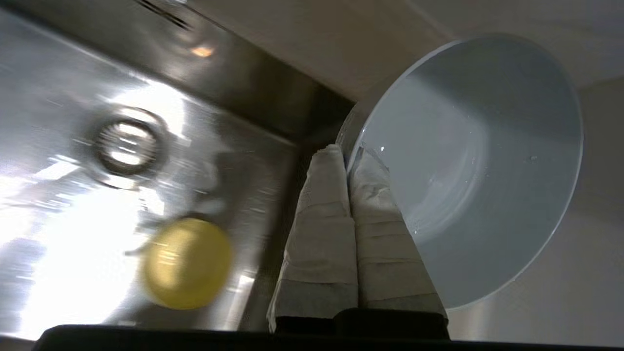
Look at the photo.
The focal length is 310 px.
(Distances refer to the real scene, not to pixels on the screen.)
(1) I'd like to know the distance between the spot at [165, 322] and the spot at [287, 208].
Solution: ~9.6 in.
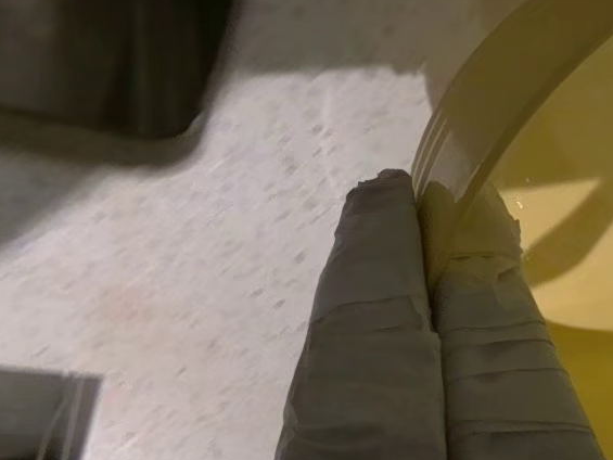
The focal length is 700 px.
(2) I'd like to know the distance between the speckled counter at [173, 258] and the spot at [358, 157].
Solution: ~2.7 in.
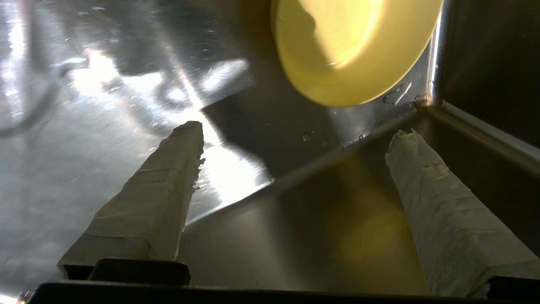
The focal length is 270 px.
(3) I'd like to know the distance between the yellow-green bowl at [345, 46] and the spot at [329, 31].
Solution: ~0.8 in.
